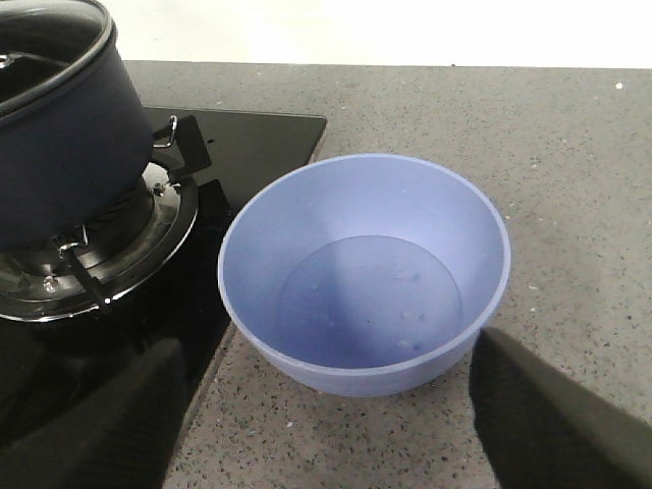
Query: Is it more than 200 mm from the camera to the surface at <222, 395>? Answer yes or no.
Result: yes
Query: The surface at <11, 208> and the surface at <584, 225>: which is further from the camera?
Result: the surface at <584, 225>
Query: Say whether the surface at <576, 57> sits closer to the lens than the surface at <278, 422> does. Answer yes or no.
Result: no
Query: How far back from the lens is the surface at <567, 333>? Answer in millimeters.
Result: around 285 mm
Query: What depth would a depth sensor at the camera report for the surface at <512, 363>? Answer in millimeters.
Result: around 94 mm
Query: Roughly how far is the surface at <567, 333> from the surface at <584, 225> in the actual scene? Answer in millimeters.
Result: around 89 mm
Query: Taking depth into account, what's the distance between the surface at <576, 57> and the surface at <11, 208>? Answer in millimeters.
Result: around 482 mm
